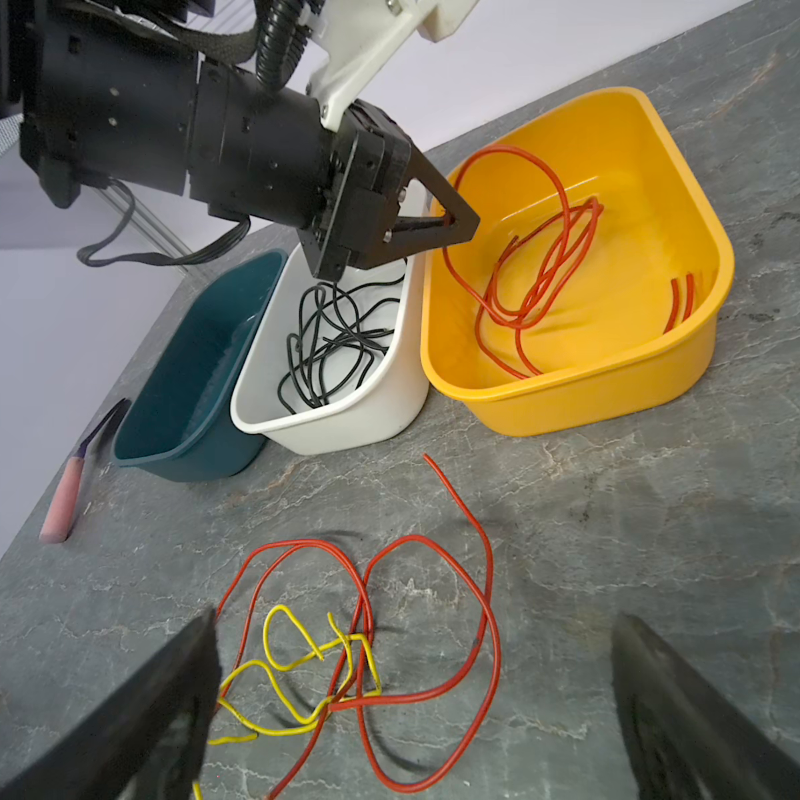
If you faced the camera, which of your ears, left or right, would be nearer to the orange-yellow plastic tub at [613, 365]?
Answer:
left
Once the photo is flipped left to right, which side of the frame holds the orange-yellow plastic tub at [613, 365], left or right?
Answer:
left
